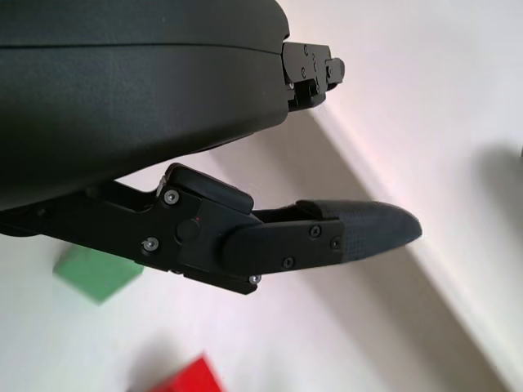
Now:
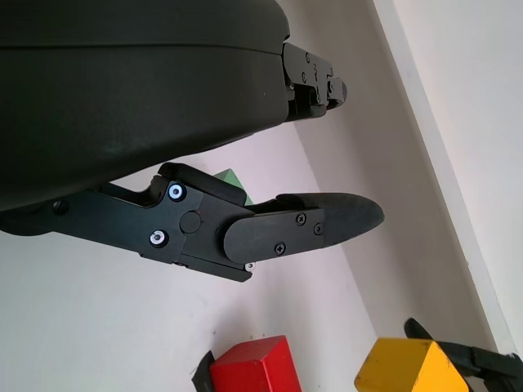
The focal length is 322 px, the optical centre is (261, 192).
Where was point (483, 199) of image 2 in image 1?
[396, 165]
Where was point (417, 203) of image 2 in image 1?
[342, 185]
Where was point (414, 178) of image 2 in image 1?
[332, 162]
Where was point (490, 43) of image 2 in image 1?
[355, 28]
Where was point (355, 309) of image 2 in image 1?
[317, 302]
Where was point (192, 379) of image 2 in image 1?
out of view
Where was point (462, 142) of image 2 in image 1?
[362, 118]
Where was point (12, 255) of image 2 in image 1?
out of view
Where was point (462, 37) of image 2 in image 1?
[331, 28]
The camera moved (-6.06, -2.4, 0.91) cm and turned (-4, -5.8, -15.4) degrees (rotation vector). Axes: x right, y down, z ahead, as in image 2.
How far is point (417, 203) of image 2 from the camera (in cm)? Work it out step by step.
In image 1: (342, 185)
Lens distortion: small
Corrected for the turn = (342, 185) rotated by (4, 5.8, 15.4) degrees = (379, 189)
Shift in x = 379 - 417 = -38 px
Pixels from centre = 379 - 261 = 118 px
Depth = (focal length * move right - pixels from centre * move ahead) / shift = (322 * (-6.06) - 118 * 0.91) / (-38) = (-1951.32 - 107.38) / (-38) = -2058.7 / (-38) = 54.2 cm
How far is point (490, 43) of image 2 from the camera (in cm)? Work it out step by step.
In image 1: (355, 28)
Lens distortion: small
Corrected for the turn = (355, 28) rotated by (4, 5.8, 15.4) degrees = (443, 29)
Shift in x = 443 - 490 = -47 px
Pixels from centre = 443 - 261 = 182 px
Depth = (focal length * move right - pixels from centre * move ahead) / shift = (322 * (-6.06) - 182 * 0.91) / (-47) = (-1951.32 - 165.62) / (-47) = -2116.94 / (-47) = 45.0 cm
